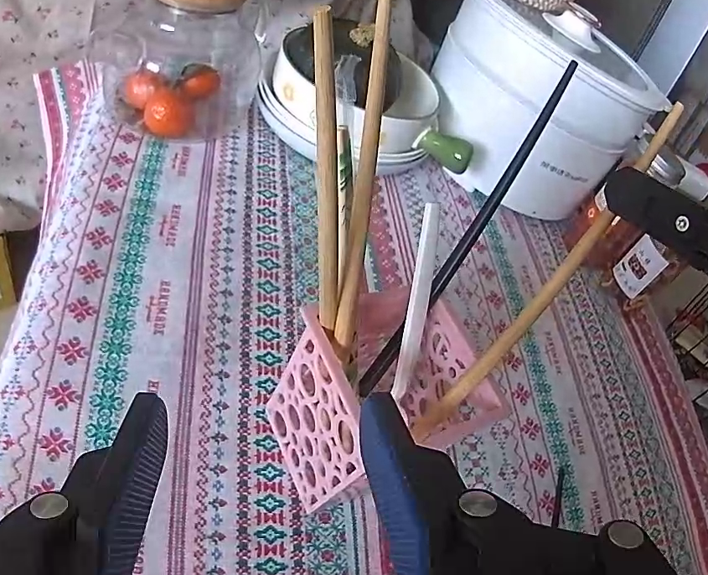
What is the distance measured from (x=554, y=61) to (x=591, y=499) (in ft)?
1.13

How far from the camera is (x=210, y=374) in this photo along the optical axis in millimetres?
290

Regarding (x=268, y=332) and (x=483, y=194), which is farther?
(x=483, y=194)

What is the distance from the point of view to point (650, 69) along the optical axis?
23.42 inches

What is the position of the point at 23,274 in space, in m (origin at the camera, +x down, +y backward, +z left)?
(-0.015, -0.546, 0.409)

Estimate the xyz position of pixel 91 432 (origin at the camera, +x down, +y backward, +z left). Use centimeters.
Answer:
(7.9, -24.1, 13.7)

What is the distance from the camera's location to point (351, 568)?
0.824 ft

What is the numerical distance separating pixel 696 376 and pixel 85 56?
86.3 centimetres

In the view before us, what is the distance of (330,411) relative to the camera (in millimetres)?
216

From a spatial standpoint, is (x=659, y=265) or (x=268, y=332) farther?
(x=659, y=265)

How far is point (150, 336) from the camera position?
288mm

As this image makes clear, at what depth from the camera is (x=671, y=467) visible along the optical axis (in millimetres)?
387

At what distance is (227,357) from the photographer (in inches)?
11.85

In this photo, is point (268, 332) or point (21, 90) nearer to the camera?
point (268, 332)

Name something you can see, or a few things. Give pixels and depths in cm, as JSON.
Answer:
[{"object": "pink perforated holder", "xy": [319, 431], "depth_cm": 23.2}]

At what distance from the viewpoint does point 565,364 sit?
0.42m

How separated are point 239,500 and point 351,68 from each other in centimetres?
32.8

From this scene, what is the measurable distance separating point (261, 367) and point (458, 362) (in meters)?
0.12
